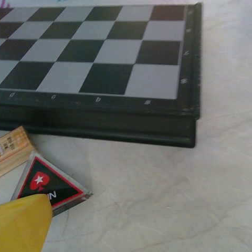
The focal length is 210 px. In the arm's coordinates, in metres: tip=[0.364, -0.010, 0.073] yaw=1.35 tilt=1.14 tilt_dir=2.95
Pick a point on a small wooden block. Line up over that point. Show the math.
Small wooden block: pixel (3, 152)
Spot straight below the gripper: (158, 234)
Offset right in the picture ≈ -0.128 m
Offset up in the picture ≈ 0.060 m
Picture right, in the arm's axes = (cos(yaw), sin(yaw)) = (cos(1.35), sin(1.35)) = (0.219, 0.976)
Picture up, in the arm's axes = (-sin(yaw), cos(yaw)) = (-0.976, 0.219)
Move = offset right × picture right + offset up × picture up = -0.128 × (0.219, 0.976) + 0.060 × (-0.976, 0.219) = (-0.087, -0.112) m
Goal = tip + move = (0.364, -0.010) + (-0.087, -0.112) = (0.277, -0.122) m
Distance to move = √((-0.087)² + (-0.112)²) = 0.142 m
Lined up before moving (within 0.02 m)? 0.142 ≥ 0.02, so no
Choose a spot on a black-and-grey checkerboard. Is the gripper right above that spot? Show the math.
Black-and-grey checkerboard: pixel (89, 52)
Spot straight below the gripper: (158, 234)
Offset right in the picture ≈ -0.062 m
Offset up in the picture ≈ 0.155 m
Picture right, in the arm's axes = (cos(yaw), sin(yaw)) = (cos(1.35), sin(1.35)) = (0.219, 0.976)
Picture up, in the arm's axes = (-sin(yaw), cos(yaw)) = (-0.976, 0.219)
Move = offset right × picture right + offset up × picture up = -0.062 × (0.219, 0.976) + 0.155 × (-0.976, 0.219) = (-0.165, -0.027) m
Goal = tip + move = (0.364, -0.010) + (-0.165, -0.027) = (0.199, -0.037) m
Distance to move = √((-0.165)² + (-0.027)²) = 0.167 m
Lined up (within 0.02 m)? 0.167 ≥ 0.02, so no
